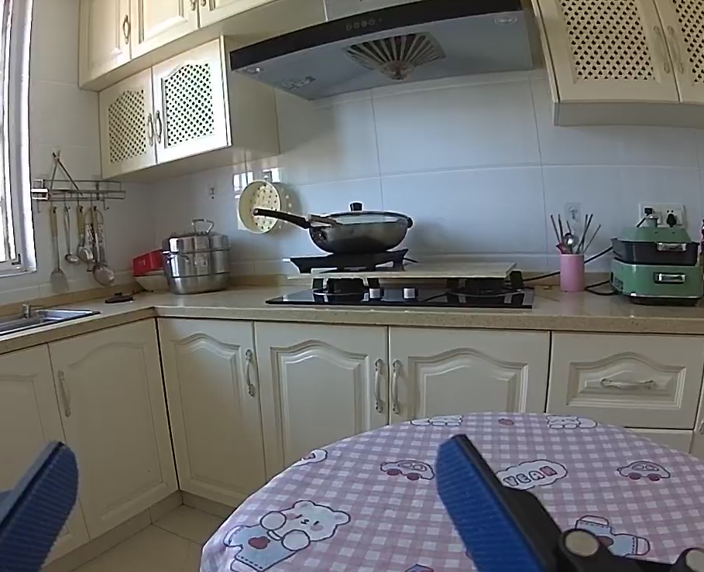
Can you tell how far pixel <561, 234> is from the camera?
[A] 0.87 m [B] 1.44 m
B
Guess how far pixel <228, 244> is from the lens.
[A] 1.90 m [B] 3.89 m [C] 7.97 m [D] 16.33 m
A
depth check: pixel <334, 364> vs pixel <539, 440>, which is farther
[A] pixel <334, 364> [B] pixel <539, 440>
A
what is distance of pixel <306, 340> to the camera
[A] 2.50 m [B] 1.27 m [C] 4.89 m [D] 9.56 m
B
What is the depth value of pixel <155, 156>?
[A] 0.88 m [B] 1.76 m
B
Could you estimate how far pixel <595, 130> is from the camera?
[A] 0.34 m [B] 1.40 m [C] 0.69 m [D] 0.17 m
B
